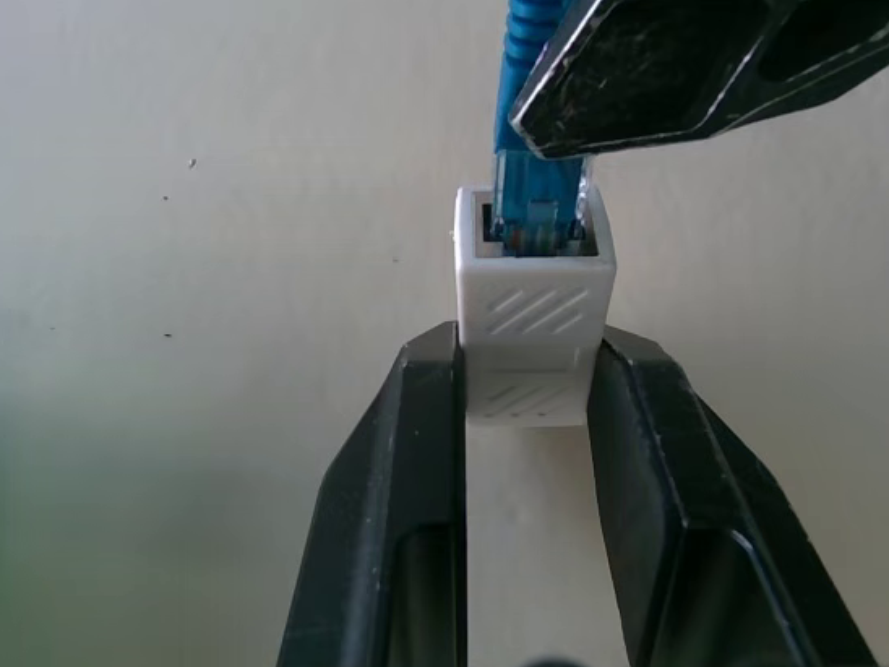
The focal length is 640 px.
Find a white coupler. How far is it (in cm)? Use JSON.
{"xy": [532, 301], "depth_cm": 8.4}
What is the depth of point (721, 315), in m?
0.12
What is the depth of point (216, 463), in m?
0.12
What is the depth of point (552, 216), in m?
0.08
